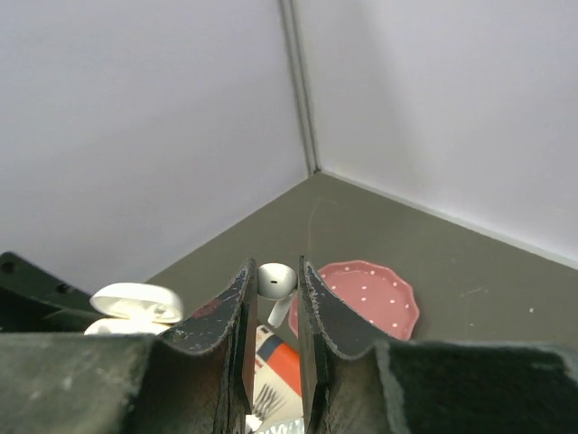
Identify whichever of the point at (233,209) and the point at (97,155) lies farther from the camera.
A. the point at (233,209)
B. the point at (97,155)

A

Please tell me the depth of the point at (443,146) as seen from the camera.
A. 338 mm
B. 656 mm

B

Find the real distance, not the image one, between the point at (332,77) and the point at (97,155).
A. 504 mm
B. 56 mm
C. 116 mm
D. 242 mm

A

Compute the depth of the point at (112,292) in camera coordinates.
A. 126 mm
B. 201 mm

B

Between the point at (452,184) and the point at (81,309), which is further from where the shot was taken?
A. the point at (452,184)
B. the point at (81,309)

A

